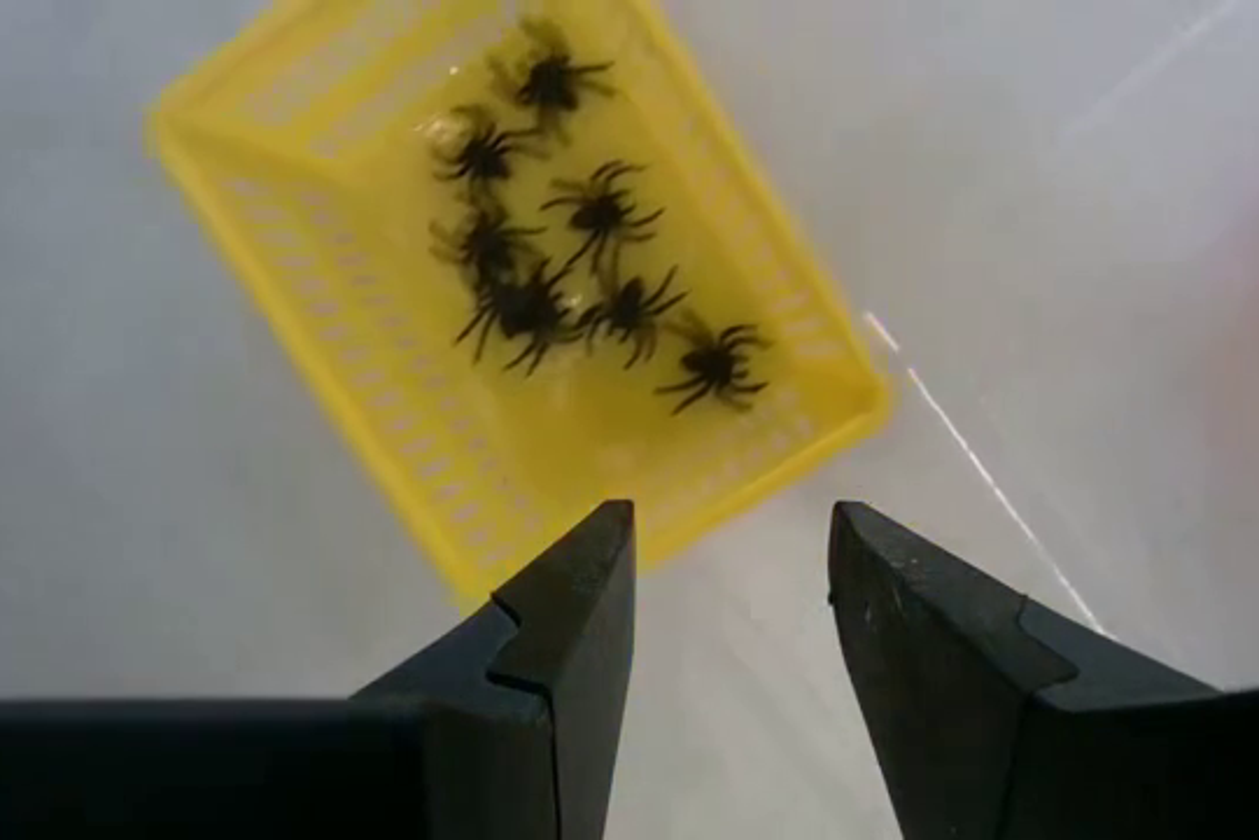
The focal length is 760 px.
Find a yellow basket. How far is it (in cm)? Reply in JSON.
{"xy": [500, 446], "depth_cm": 22.5}
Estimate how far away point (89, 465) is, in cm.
24.2
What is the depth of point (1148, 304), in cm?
21.9
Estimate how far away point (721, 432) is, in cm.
22.3
